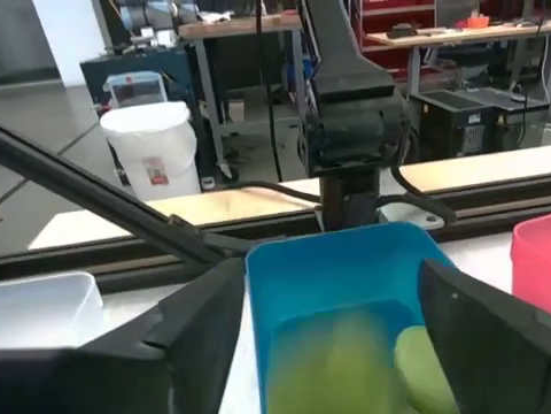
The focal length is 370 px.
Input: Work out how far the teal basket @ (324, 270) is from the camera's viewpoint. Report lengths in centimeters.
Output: 27.2 cm
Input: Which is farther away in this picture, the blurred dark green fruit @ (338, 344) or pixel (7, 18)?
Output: Pixel (7, 18)
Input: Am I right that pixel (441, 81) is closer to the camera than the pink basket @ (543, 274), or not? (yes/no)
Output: No
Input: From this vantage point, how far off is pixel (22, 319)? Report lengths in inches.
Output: 10.2 in
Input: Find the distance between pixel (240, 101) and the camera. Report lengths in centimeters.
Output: 280.1 cm
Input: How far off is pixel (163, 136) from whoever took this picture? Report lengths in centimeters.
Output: 192.0 cm
